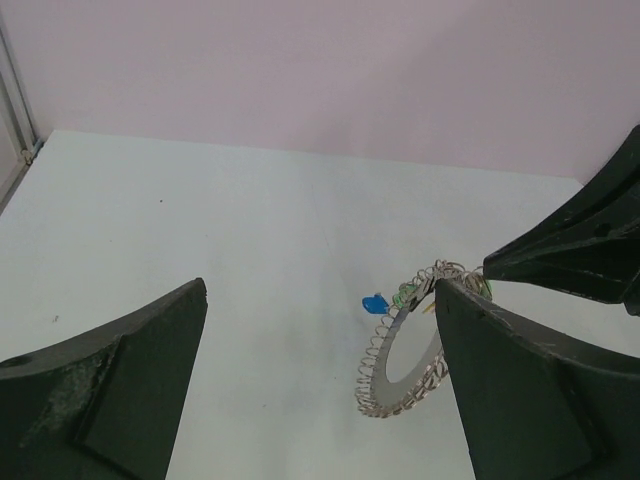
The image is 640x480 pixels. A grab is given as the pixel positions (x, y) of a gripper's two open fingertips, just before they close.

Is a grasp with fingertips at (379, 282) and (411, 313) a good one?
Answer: No

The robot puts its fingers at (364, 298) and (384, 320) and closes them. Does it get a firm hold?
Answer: Yes

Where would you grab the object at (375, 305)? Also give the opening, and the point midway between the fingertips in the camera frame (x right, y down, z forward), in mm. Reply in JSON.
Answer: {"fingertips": [[358, 297], [389, 321]], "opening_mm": 51, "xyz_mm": [64, 85, 502]}

